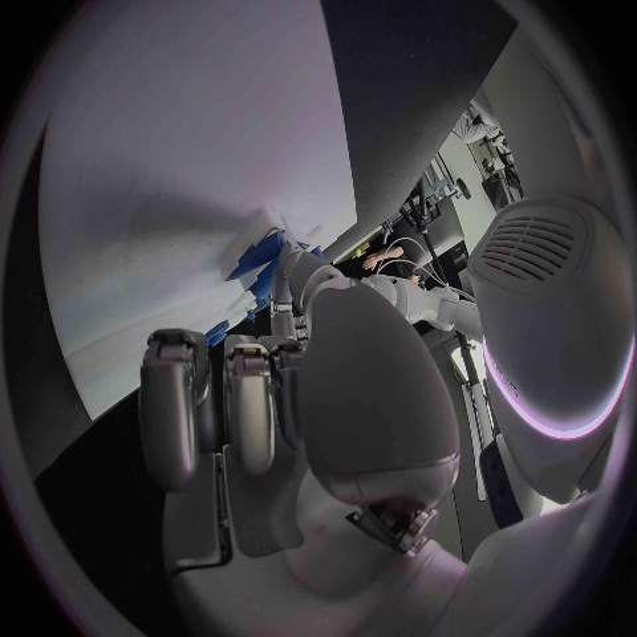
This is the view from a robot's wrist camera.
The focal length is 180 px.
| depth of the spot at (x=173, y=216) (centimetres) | 5.9 |
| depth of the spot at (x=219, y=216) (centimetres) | 8.4 |
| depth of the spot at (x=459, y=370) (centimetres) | 189.7 |
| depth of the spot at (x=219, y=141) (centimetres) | 4.7 |
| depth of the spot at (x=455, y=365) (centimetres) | 200.3 |
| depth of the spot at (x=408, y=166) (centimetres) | 21.1 |
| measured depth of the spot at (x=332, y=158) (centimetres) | 10.4 |
